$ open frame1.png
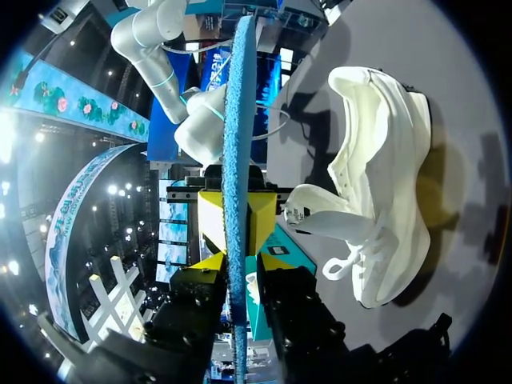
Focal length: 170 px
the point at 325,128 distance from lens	35.6 centimeters.
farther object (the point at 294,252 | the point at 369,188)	The point at 294,252.
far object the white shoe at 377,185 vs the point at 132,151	The point at 132,151.
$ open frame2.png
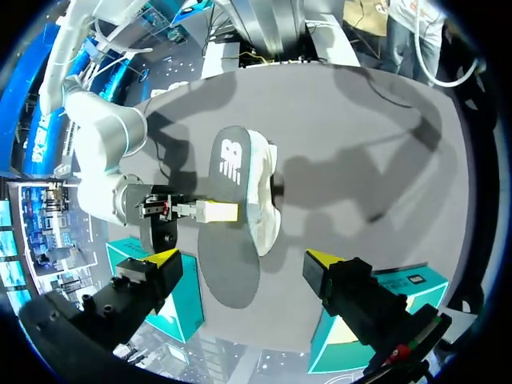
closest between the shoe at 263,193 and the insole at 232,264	The insole.
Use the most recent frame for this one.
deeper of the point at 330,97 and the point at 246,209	The point at 330,97.
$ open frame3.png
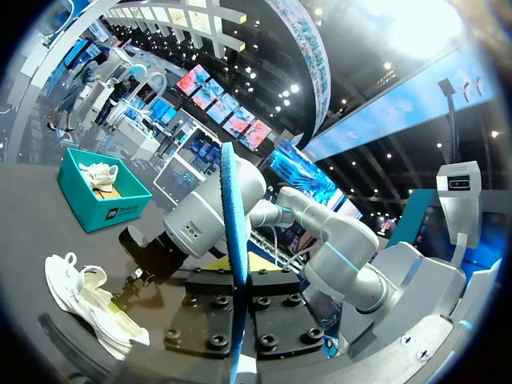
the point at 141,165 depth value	386.9 centimeters.
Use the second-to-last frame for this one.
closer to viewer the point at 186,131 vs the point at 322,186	The point at 322,186.
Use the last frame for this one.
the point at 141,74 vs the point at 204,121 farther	The point at 204,121.
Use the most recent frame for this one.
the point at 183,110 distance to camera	596.9 centimeters.
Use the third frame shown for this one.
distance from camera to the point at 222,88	620.9 centimeters.
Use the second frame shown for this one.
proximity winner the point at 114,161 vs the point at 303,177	The point at 114,161.
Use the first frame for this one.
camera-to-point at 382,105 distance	10.3 centimeters.
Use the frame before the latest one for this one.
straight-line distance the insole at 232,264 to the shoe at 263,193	16.0 centimeters.
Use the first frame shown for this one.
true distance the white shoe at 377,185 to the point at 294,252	39.1 centimeters.
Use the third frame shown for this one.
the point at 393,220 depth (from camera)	474.4 centimeters.
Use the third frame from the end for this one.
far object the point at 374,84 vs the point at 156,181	The point at 156,181.
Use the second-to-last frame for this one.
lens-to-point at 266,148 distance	35.1 centimeters.
